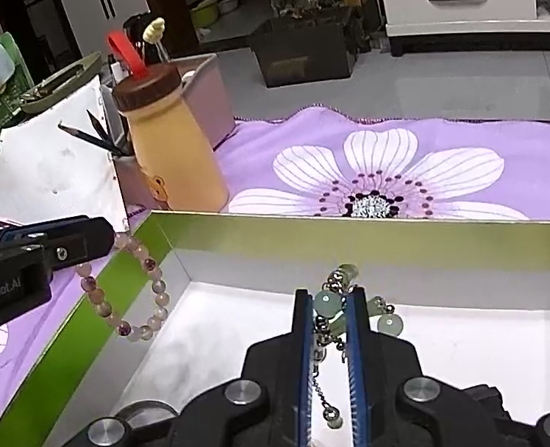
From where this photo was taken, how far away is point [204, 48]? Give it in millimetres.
2662 millimetres
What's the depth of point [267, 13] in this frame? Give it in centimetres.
295.8 centimetres
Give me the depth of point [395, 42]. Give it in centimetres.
168.4 centimetres
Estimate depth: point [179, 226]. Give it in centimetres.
30.7 centimetres
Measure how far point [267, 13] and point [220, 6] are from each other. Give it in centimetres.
46.6 centimetres
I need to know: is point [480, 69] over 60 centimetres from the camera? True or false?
true
